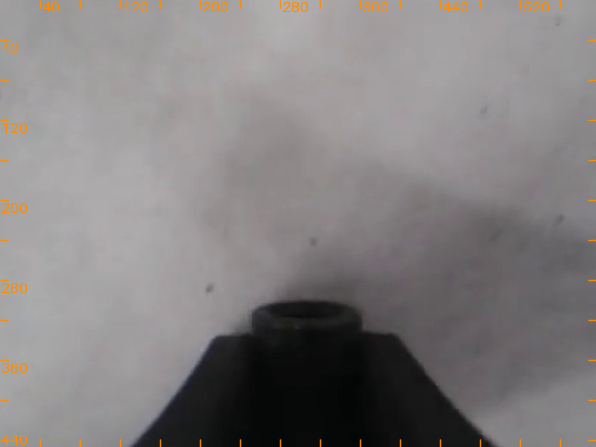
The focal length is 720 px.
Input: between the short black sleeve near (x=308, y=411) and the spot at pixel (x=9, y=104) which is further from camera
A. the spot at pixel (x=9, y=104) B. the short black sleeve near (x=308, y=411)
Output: A
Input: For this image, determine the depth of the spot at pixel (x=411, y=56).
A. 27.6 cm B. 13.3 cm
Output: B
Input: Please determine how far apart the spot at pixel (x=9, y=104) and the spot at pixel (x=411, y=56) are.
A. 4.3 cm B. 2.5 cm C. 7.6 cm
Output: C
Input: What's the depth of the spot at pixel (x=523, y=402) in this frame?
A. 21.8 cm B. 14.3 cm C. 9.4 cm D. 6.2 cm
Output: B
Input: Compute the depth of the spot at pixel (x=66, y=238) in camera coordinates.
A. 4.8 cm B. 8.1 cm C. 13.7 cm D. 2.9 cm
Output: C
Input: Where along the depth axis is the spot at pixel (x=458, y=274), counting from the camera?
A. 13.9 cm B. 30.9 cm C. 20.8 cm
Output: A
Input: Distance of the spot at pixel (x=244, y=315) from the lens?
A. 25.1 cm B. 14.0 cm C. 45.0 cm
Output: B
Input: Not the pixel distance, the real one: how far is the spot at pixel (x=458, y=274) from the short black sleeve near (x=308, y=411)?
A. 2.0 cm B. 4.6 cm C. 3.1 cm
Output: B
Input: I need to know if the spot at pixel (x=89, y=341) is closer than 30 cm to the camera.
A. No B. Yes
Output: B
